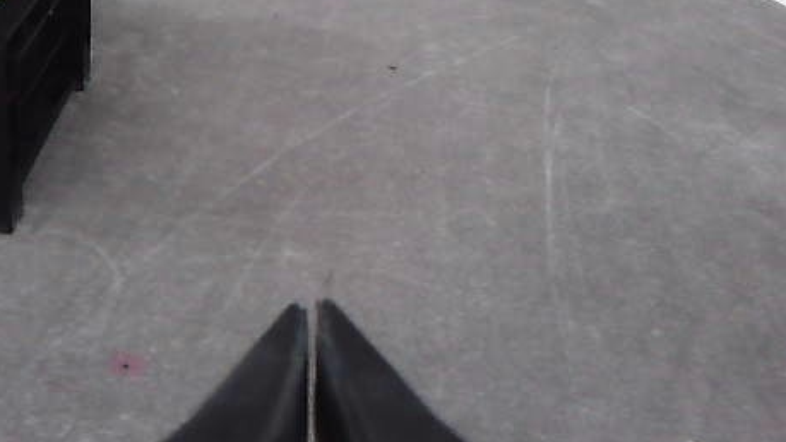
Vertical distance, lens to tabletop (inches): 8.1
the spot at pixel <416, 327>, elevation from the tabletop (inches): 0.0
